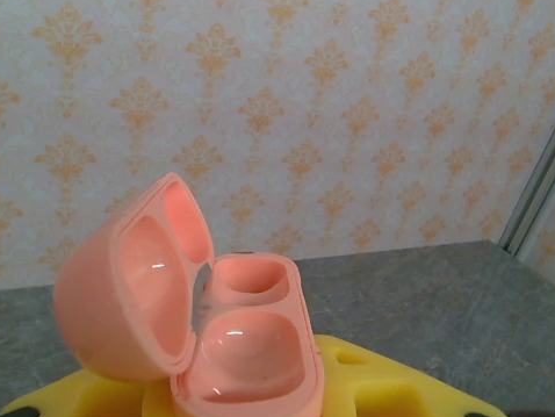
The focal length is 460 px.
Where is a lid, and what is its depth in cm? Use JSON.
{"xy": [124, 284], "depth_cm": 5.9}
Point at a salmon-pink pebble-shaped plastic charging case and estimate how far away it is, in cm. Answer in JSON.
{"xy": [245, 376], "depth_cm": 6.8}
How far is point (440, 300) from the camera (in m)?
0.641
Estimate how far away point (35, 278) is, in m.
0.522
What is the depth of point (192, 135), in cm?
51.5
